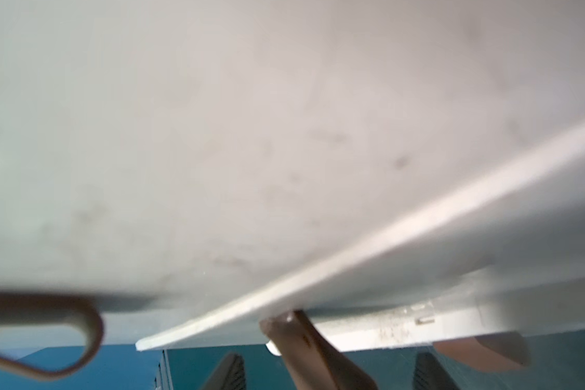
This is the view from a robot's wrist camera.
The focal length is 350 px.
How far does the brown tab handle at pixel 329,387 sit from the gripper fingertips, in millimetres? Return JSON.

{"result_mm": 4}

